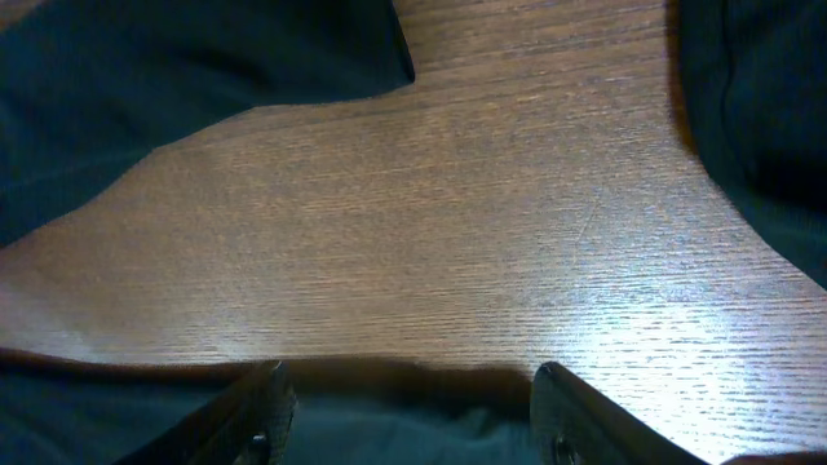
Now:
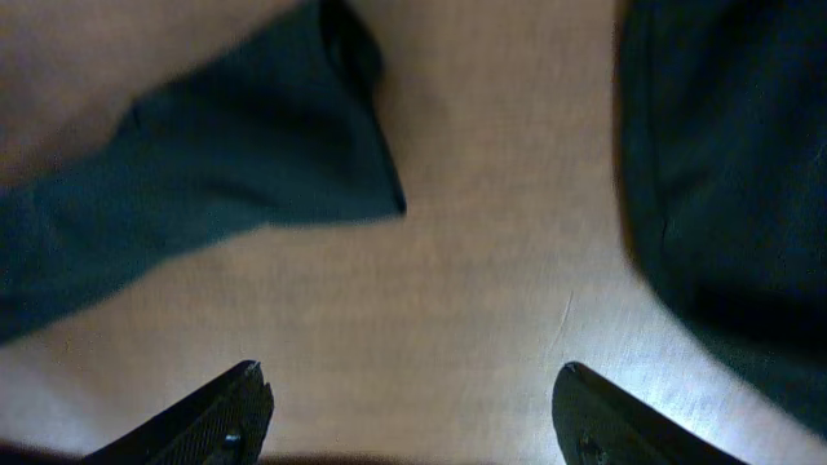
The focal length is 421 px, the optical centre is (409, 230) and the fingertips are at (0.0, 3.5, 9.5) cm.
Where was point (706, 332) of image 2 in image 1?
[766, 212]
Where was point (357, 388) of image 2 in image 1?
[364, 286]
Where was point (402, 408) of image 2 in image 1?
[413, 307]
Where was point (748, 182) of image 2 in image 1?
out of view
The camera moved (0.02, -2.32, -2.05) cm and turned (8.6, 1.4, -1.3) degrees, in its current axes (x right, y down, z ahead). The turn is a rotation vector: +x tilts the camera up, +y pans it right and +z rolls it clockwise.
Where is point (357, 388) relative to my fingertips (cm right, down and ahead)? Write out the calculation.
Match in image 1: (364, 286)
Lens distortion: small
With the camera's turn undone = (364, 286) rotated by (-8.6, -1.4, 1.3) degrees = (350, 351)
Shift in y = 351 − 388 = -37 px
Pixels from centre = 351 − 230 = 121 px
Depth = (focal length × move down − pixels from centre × move ahead) / shift = (421 × (-2.32) − 121 × (-2.05)) / (-37) = (-976.72 − (-248.05)) / (-37) = -728.67 / (-37) = 19.7 cm
Right of the camera = (x − centre x) × depth / focal length = (357 − 409) × 19.7 / 421 = -2.4 cm
Down from the camera = (y − centre y) × depth / focal length = (388 − 230) × 19.7 / 421 = 7.4 cm
From the fingertips = (right, down, depth) − fingertips = (-2.4, 7.4, 19.7) − (0.0, 3.5, 9.5) = (-2.4, 3.9, 10.2) cm
Between the fingers? no
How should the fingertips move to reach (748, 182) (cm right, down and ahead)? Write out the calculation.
Match in image 1: out of view, so can't triangulate
Depth by eye ≈ 15.3 cm
Right of the camera ≈ 12.5 cm
Down from the camera ≈ -1.8 cm
From the fingertips = (right, down, depth) − fingertips = (12.5, -1.8, 15.3) − (0.0, 3.5, 9.5) = (12.5, -5.3, 5.8) cm
Between the fingers? no
